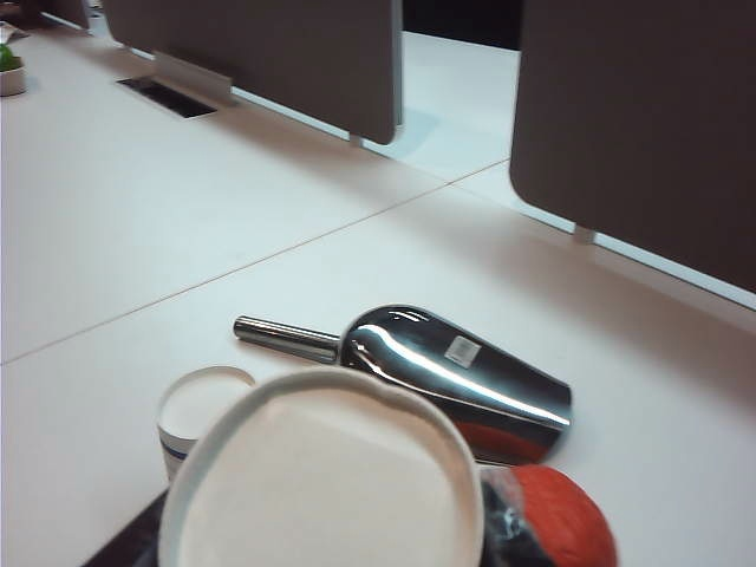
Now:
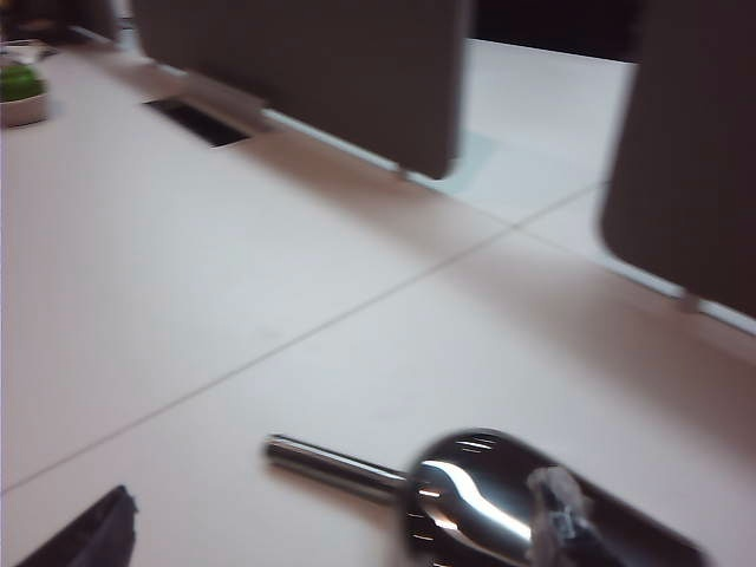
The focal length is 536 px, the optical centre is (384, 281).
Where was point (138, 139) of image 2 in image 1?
[113, 111]
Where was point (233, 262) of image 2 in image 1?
[204, 206]
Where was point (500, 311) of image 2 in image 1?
[431, 241]
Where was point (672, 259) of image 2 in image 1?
[567, 198]
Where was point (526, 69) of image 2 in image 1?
[474, 63]
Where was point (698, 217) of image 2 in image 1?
[583, 161]
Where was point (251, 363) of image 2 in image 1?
[221, 276]
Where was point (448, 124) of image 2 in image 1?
[394, 93]
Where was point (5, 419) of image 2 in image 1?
[8, 314]
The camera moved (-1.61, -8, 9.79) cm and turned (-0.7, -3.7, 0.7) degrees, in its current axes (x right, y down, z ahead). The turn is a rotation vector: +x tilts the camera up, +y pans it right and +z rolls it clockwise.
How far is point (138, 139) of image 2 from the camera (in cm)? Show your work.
In image 1: (113, 111)
Lens distortion: small
Corrected for the turn = (113, 111) rotated by (0.7, 3.7, -0.7) degrees = (152, 112)
Disparity in y = 112 - 139 = -27 px
Pixels from centre = 112 - 281 = -169 px
Depth = (focal length * move down - pixels from centre * move ahead) / disparity = (536 * (-8) - (-169) * 9.79) / (-27) = (-4288 - (-1654.51)) / (-27) = -2633.49 / (-27) = 97.5 cm
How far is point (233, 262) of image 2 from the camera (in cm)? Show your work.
In image 1: (204, 206)
Lens distortion: small
Corrected for the turn = (204, 206) rotated by (0.7, 3.7, -0.7) degrees = (241, 203)
Disparity in y = 203 - 262 = -59 px
Pixels from centre = 203 - 281 = -78 px
Depth = (focal length * move down - pixels from centre * move ahead) / disparity = (536 * (-8) - (-78) * 9.79) / (-59) = (-4288 - (-763.62)) / (-59) = -3524.38 / (-59) = 59.7 cm
